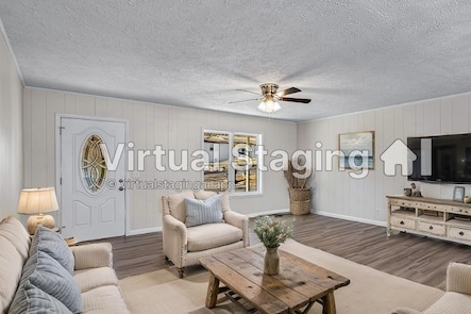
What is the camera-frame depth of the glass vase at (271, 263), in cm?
232.8
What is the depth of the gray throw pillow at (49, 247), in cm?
184.8
